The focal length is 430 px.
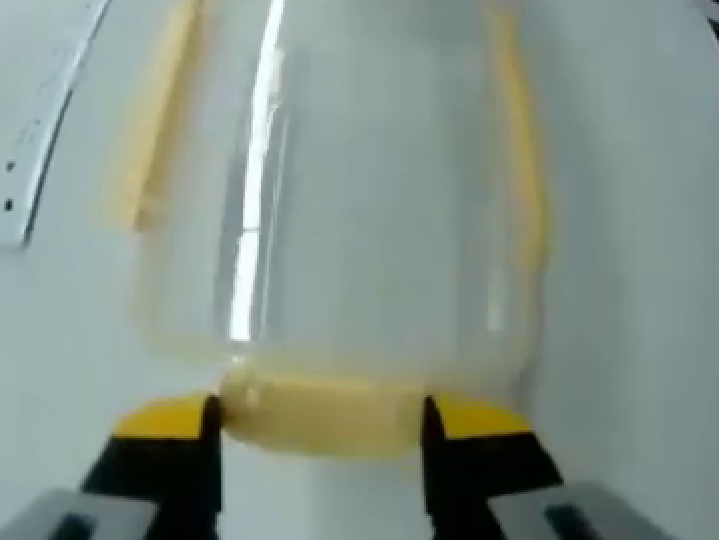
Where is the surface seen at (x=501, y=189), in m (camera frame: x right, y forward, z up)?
(0.080, 0.225, 0.043)

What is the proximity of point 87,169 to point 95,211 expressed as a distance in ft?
0.111

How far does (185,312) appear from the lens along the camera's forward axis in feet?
0.702

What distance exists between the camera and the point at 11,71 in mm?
255

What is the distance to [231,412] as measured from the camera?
11.4 centimetres

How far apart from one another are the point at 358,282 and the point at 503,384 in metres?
0.093

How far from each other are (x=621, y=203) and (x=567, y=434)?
137mm

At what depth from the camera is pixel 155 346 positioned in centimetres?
21.0

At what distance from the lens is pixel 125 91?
0.244m

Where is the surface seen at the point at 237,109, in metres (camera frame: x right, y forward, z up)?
(-0.074, 0.238, 0.098)

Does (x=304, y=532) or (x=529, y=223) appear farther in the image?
(x=529, y=223)

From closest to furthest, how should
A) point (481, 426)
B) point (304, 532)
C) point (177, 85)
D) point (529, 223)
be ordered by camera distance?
point (481, 426) → point (304, 532) → point (529, 223) → point (177, 85)

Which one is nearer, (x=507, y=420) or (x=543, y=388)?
(x=507, y=420)

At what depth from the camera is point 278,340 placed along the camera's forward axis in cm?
21.1

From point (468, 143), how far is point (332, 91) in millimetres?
88

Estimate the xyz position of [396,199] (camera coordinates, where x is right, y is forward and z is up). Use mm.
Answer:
(20, 225, 37)

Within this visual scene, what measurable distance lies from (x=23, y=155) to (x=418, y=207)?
0.288m

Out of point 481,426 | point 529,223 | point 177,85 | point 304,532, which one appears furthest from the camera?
point 177,85

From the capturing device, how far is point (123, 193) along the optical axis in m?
0.228

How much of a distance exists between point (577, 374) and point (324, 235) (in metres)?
0.158

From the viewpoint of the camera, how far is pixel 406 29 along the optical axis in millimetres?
249

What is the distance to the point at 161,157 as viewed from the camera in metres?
0.232
